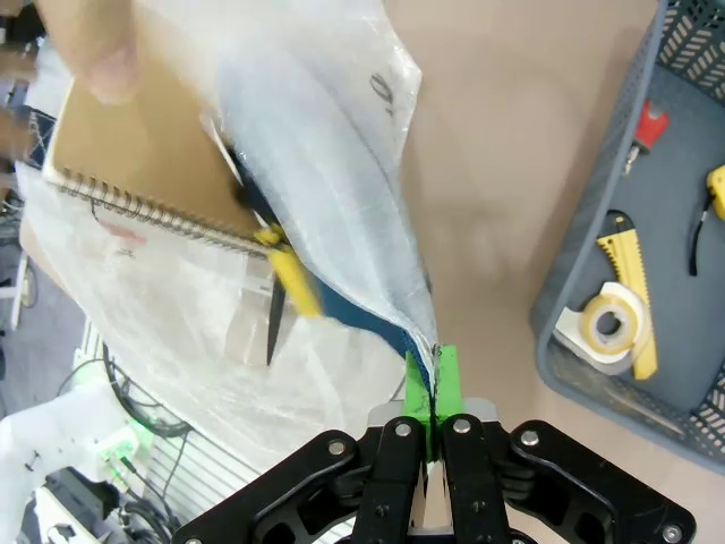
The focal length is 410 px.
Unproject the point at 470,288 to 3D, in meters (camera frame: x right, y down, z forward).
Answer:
(0.096, 0.004, 0.340)

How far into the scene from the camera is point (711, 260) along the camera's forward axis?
0.27m

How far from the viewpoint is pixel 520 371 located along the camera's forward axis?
0.33m

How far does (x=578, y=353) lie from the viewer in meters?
0.30

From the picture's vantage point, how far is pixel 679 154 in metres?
0.28

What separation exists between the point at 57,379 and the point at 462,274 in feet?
8.58

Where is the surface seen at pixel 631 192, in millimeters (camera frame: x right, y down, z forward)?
(236, -79, 295)

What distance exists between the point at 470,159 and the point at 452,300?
4.90 inches

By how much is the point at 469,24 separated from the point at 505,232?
0.690ft

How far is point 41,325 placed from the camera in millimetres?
2067

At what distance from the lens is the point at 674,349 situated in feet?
0.93

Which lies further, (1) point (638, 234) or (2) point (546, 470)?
(1) point (638, 234)

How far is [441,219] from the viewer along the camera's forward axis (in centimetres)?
34.8

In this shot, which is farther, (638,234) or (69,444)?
(69,444)

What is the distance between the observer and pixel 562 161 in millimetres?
318

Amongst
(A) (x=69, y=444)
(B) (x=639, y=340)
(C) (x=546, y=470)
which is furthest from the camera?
(A) (x=69, y=444)

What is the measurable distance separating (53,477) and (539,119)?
113.2 centimetres

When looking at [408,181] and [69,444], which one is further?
[69,444]

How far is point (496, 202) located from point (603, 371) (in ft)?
0.56

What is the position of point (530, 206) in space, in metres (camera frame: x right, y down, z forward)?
(0.148, -0.066, 0.326)

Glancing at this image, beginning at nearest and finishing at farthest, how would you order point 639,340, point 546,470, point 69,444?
point 546,470
point 639,340
point 69,444

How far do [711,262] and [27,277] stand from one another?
10.105ft

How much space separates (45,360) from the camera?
2061 millimetres
